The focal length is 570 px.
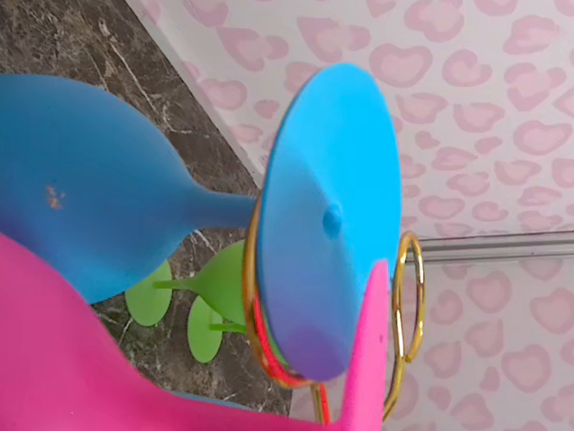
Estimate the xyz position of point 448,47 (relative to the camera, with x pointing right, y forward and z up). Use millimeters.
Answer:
(183, 624, 177)

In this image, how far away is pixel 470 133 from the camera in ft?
2.413

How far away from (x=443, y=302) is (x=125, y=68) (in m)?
0.630

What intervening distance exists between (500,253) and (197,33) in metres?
0.591

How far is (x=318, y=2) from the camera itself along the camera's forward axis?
60.0 cm

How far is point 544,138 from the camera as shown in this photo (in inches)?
28.46

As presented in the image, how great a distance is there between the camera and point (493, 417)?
0.843 m

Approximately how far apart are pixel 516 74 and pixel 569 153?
0.170m

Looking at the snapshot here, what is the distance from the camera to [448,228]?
3.069 ft

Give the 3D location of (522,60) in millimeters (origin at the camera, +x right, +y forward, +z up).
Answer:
(269, 625, 166)

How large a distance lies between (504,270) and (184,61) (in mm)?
604

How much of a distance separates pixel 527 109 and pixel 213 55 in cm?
39.1

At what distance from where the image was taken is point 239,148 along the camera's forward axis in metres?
0.792

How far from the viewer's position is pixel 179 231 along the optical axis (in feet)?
0.824

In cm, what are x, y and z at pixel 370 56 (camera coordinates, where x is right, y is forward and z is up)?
(9.8, 65.0, 17.3)

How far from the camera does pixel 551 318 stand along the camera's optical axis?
871 mm

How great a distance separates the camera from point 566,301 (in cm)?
87.2
